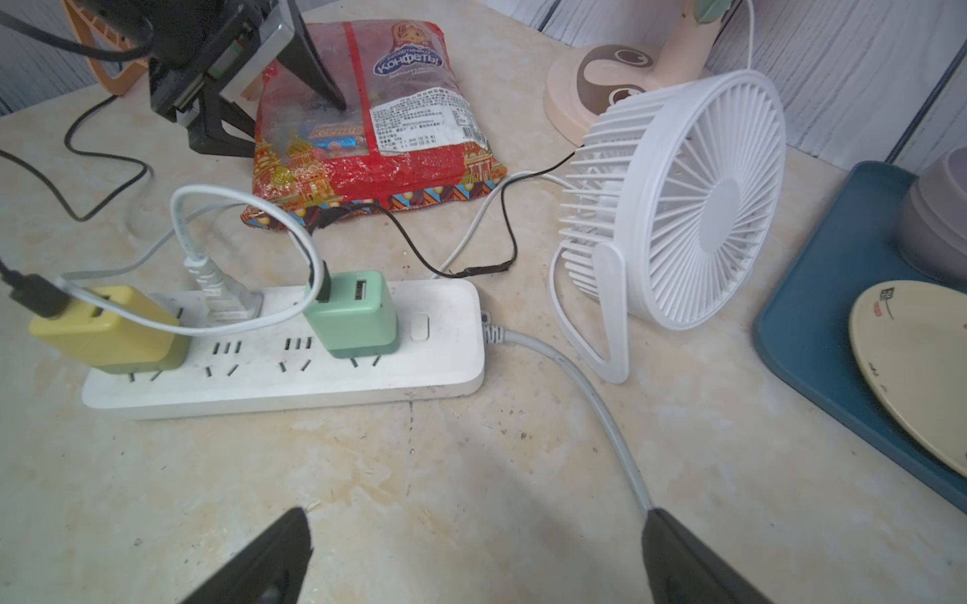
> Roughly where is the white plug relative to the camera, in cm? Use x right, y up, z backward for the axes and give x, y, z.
(-14.9, 0.6, -19.9)
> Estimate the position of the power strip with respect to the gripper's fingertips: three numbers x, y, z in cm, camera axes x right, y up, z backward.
(-9.3, 1.7, -9.6)
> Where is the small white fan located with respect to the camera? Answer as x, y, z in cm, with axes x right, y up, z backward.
(11.6, 5.2, -17.9)
